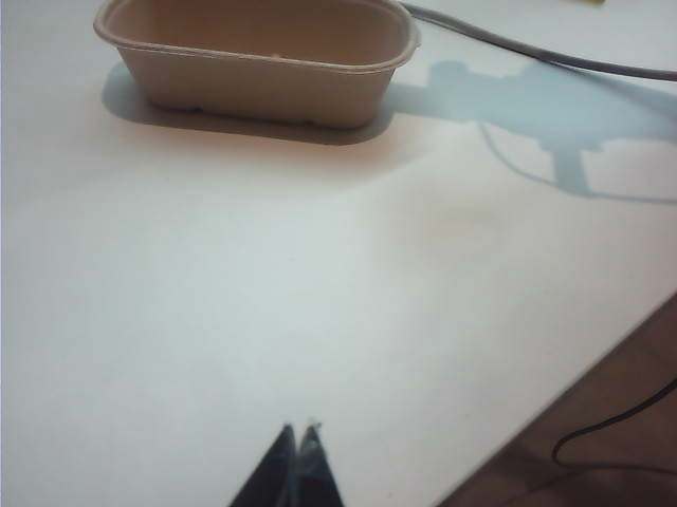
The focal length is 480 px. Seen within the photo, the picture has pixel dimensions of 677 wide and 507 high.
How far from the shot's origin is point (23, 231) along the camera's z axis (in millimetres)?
229

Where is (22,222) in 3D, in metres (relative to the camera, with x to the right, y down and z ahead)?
(-0.157, -0.016, 0.233)

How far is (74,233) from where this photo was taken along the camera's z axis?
0.757 ft

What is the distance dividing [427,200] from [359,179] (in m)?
0.041

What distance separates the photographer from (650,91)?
1.212 ft

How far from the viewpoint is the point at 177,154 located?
27.6 cm

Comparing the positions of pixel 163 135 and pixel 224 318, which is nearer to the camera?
pixel 224 318

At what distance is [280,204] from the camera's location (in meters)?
0.255

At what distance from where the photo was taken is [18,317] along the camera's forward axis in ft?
0.651

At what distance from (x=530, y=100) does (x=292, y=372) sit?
268mm

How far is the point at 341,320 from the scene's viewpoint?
0.685ft

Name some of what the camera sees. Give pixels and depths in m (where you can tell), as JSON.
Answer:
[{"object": "cable", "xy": [529, 52]}, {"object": "box", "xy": [258, 60], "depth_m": 0.262}]

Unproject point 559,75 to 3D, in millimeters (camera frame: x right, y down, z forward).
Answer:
(164, -139, 374)

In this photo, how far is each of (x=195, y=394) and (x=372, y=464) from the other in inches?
2.79

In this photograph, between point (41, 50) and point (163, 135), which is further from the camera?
point (41, 50)

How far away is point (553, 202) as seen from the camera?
273 millimetres

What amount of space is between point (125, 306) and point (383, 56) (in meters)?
0.226
